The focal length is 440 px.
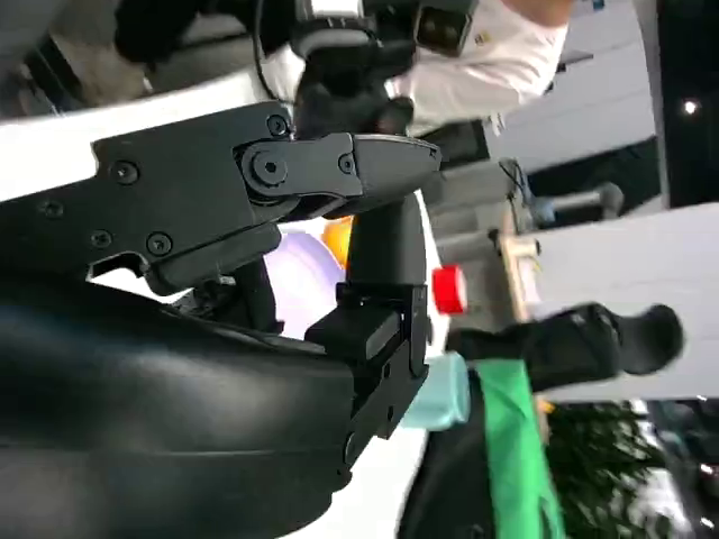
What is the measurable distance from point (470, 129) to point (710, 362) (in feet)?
5.474

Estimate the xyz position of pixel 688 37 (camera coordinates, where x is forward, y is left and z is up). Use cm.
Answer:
(209.1, -157.3, 113.3)

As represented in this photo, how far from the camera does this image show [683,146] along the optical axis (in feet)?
7.396

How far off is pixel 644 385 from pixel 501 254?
1039 millimetres

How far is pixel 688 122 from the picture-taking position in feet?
7.256

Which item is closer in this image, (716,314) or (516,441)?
(516,441)

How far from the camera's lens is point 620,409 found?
12.807 feet

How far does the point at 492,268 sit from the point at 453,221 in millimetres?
304

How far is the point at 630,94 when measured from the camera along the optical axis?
2.152 meters

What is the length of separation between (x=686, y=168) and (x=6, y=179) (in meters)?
2.859

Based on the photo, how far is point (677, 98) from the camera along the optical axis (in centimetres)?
218.9

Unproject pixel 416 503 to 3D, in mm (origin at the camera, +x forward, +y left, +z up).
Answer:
(973, -126, -513)

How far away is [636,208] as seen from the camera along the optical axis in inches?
88.93

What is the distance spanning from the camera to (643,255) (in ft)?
5.923

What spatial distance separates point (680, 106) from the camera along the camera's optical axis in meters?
2.199

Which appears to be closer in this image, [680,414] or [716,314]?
[716,314]

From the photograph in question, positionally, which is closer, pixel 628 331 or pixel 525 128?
pixel 628 331

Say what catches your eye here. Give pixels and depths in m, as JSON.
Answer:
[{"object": "plate", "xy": [294, 282], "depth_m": 0.378}, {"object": "orange bread", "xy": [338, 238], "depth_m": 0.448}]
